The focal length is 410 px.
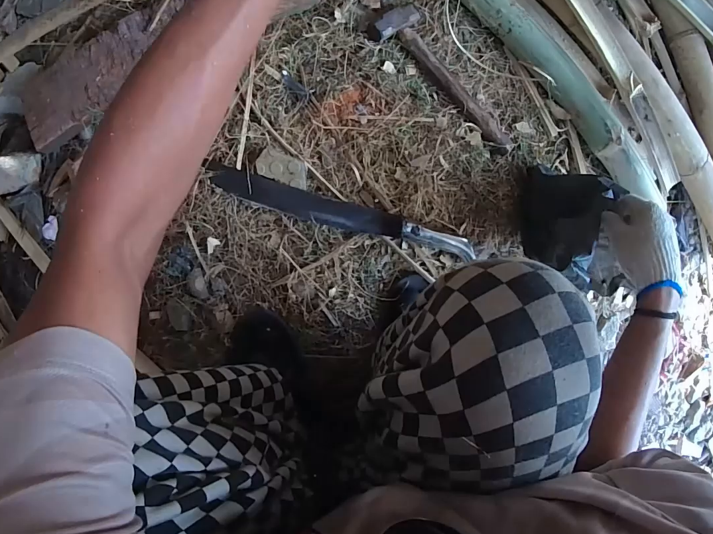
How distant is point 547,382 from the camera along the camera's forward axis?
0.18m

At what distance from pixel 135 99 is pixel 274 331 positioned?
0.42m

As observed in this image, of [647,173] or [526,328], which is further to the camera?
[647,173]

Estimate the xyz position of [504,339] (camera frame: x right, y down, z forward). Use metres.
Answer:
(0.073, 0.036, 0.189)

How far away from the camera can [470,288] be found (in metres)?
0.23

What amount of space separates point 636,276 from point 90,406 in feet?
1.54

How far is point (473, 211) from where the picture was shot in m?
0.60

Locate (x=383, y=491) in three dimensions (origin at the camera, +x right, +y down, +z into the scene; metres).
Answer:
(0.021, 0.158, 0.254)

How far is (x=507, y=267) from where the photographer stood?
0.23 m

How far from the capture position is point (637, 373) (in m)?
0.34

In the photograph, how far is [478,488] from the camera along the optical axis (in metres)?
0.23

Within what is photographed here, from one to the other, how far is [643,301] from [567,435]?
0.840 ft

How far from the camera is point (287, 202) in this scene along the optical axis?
1.846 ft

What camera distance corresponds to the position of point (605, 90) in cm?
58.9

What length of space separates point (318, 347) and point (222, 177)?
11.16 inches

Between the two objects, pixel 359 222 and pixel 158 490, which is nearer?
pixel 158 490

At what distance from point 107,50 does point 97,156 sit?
405mm

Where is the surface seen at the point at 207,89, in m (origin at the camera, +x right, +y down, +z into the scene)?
(-0.090, -0.108, 0.221)

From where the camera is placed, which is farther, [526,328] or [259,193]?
[259,193]

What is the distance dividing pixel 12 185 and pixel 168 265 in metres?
0.31

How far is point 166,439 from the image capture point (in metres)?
0.24
